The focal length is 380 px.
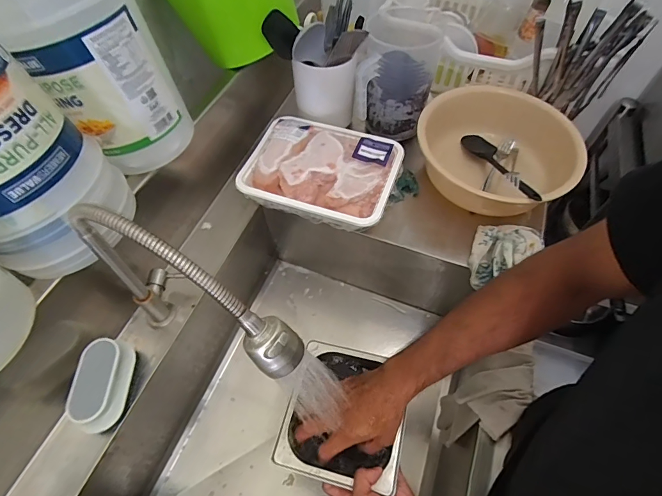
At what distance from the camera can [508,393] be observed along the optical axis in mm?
495

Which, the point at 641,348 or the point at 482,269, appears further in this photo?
the point at 482,269

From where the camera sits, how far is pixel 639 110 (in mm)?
838

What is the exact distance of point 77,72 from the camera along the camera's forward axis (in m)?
0.403

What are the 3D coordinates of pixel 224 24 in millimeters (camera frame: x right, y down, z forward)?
(-166, -349, 600)

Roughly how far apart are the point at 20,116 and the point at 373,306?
0.628 meters

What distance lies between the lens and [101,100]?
0.432 meters

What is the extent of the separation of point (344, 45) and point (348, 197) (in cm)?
24.7

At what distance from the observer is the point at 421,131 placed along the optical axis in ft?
2.058

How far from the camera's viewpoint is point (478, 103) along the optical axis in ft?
2.279

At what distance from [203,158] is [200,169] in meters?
0.020

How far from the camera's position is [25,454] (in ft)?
1.683

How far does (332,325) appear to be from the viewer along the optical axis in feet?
2.602

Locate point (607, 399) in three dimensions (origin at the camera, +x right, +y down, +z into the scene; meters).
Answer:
(0.191, 0.104, 0.265)

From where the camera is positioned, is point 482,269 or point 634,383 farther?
point 482,269

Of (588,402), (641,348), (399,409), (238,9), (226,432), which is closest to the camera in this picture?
(641,348)

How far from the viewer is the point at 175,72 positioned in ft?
2.443

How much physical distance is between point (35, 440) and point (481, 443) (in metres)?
0.594

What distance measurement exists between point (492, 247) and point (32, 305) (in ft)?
2.026

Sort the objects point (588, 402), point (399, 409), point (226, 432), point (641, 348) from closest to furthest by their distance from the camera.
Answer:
point (641, 348), point (588, 402), point (399, 409), point (226, 432)

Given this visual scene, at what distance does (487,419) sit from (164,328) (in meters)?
0.465

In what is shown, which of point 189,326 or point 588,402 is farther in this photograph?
point 189,326

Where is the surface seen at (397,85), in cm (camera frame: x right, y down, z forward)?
(11.8, -28.9, 68.3)
